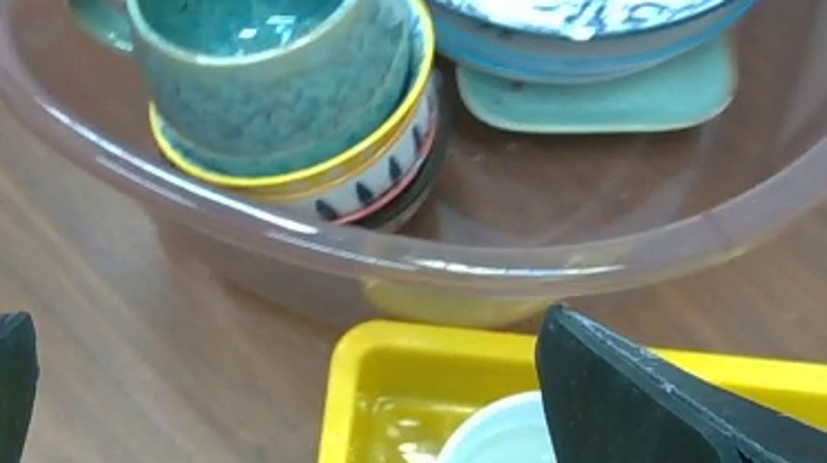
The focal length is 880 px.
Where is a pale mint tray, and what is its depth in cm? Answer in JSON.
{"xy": [609, 96], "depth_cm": 42.1}
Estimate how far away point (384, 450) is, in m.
0.382
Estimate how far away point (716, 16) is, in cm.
38.0
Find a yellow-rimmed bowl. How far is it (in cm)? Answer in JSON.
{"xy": [353, 172], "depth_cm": 34.1}
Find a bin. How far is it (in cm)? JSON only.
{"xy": [74, 145], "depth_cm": 29.4}
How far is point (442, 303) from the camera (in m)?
0.335
